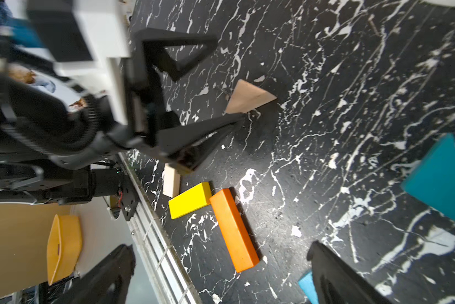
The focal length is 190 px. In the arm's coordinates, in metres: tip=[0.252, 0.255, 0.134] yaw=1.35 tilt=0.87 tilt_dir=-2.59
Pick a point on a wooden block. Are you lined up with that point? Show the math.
Wooden block: at (241, 249)
Where the gripper would land if it went straight down: (300, 212)
Offset right in the picture ≈ -0.066 m
Offset up in the picture ≈ -0.047 m
Picture right, in the arm's axes = (cos(yaw), sin(yaw)) = (cos(1.35), sin(1.35)) = (0.219, 0.976)
Picture up, in the arm's axes = (-sin(yaw), cos(yaw)) = (-0.976, 0.219)
Move = offset right · picture right + offset up · picture up = -0.066 · (0.219, 0.976) + (-0.047) · (-0.976, 0.219) = (0.031, -0.075) m
New position = tip + move = (0.252, 0.255) + (0.031, -0.075) = (0.283, 0.180) m
Distance to move = √(0.031² + (-0.075)²) = 0.081 m
Lined up (within 0.02 m)? 0.081 ≥ 0.02, so no
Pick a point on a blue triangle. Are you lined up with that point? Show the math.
Blue triangle: at (438, 182)
Where the gripper would land if it went straight down: (300, 212)
Offset right in the picture ≈ 0.092 m
Offset up in the picture ≈ 0.034 m
Picture right, in the arm's axes = (cos(yaw), sin(yaw)) = (cos(1.35), sin(1.35)) = (0.219, 0.976)
Picture up, in the arm's axes = (-sin(yaw), cos(yaw)) = (-0.976, 0.219)
Move = offset right · picture right + offset up · picture up = 0.092 · (0.219, 0.976) + 0.034 · (-0.976, 0.219) = (-0.013, 0.097) m
New position = tip + move = (0.252, 0.255) + (-0.013, 0.097) = (0.239, 0.352) m
Distance to move = √((-0.013)² + 0.097²) = 0.098 m
Lined up (within 0.02 m)? 0.098 ≥ 0.02, so no
